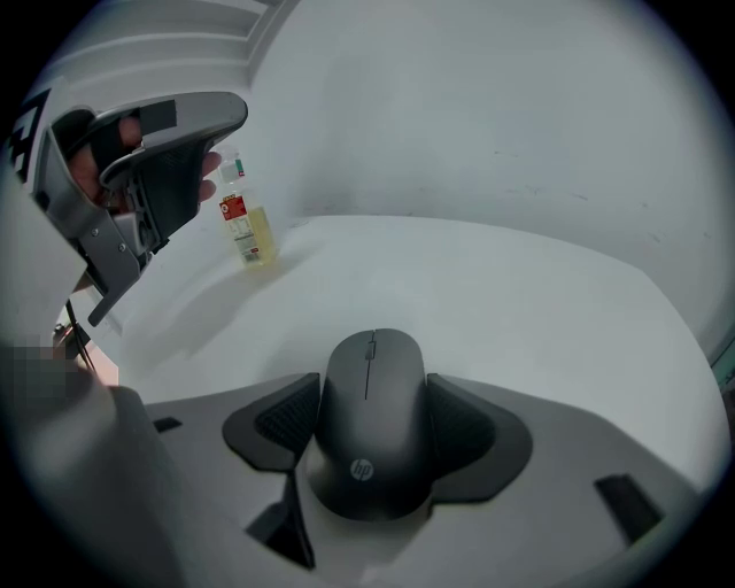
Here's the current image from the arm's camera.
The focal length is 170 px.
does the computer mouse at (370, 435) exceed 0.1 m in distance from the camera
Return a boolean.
False
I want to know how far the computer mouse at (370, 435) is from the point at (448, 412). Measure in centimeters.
3.5 cm.
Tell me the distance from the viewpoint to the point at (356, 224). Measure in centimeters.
44.2 cm.
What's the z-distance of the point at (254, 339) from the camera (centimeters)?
17.6 cm.
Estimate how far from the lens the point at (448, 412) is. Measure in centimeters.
6.4 cm.
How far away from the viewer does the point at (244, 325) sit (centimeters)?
19.4 cm.
